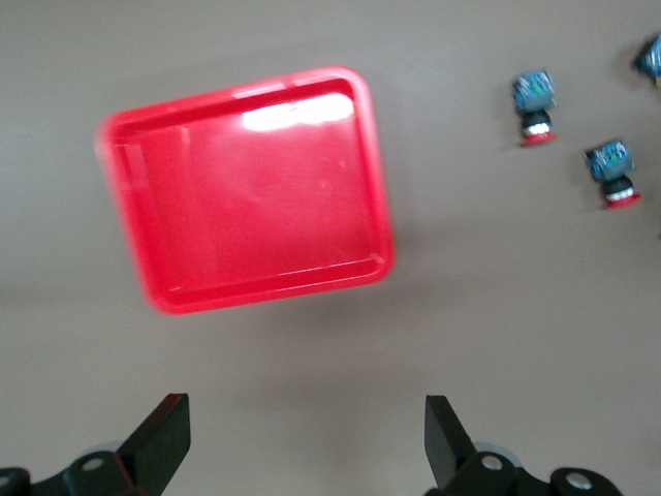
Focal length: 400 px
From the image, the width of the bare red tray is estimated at 33.8 cm.
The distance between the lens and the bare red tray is 52.1 cm.
